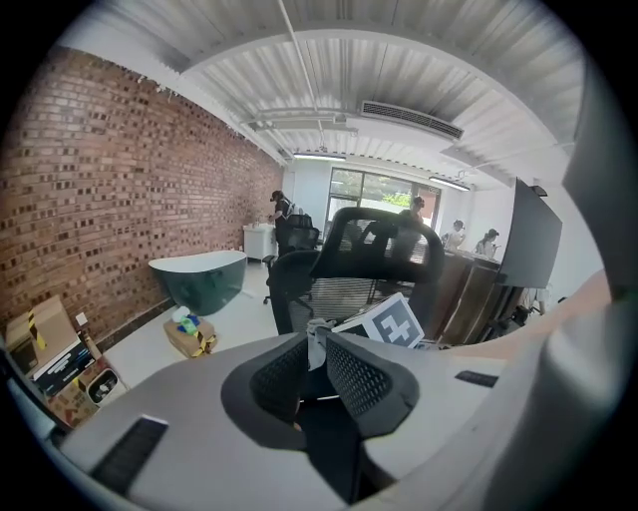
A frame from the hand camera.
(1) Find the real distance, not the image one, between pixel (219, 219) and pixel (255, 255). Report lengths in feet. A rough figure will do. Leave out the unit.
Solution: 3
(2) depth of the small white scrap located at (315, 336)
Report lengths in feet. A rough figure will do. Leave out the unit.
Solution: 1
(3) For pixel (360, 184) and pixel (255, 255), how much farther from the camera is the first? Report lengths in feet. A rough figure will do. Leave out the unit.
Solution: 3
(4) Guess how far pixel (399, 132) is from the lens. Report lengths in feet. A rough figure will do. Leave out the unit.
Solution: 5
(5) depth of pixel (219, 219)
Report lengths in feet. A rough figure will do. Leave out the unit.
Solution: 6
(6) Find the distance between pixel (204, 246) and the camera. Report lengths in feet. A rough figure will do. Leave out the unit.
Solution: 6
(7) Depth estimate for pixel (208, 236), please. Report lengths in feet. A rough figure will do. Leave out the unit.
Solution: 6
